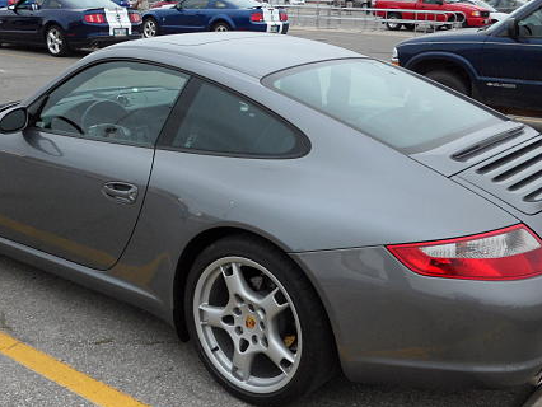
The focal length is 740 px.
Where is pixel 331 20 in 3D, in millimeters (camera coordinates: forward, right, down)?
(34517, 2849, -8606)

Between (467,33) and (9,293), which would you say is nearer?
(9,293)

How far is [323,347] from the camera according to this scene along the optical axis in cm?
276

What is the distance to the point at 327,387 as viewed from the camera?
10.4 ft

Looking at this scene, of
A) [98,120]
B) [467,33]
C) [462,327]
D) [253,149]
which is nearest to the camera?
[462,327]

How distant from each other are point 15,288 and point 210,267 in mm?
1662

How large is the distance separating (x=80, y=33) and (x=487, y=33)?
422 inches

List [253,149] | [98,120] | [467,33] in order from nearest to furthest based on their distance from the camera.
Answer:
[253,149], [98,120], [467,33]

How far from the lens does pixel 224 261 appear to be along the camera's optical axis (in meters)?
2.94

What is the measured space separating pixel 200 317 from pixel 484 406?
122cm

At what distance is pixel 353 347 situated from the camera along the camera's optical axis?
2.69 metres

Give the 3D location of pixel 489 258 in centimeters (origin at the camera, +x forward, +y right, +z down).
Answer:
(252, 74, 19)

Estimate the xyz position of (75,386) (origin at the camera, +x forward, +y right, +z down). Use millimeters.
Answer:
(3167, -830, 774)

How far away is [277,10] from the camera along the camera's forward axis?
1954cm

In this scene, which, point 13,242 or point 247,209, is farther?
point 13,242

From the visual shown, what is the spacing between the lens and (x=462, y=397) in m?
3.13

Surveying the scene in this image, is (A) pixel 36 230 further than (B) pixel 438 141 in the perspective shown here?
Yes

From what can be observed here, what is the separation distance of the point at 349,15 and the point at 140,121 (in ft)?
111

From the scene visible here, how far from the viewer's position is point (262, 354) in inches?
118

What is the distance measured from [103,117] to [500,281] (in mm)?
2113

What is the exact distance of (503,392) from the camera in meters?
3.17

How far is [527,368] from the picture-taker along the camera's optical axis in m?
2.56

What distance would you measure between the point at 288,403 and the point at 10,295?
1875mm
